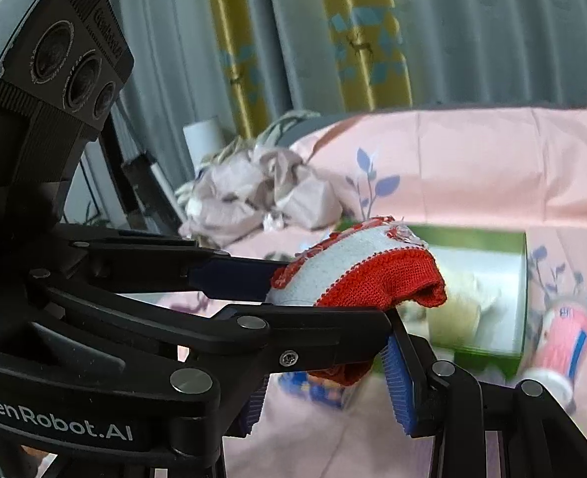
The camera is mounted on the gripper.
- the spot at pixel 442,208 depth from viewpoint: 541 millimetres
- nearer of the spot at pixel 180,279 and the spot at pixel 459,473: the spot at pixel 459,473
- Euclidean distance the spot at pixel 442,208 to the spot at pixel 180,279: 541 millimetres
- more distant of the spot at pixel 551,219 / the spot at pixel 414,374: the spot at pixel 551,219
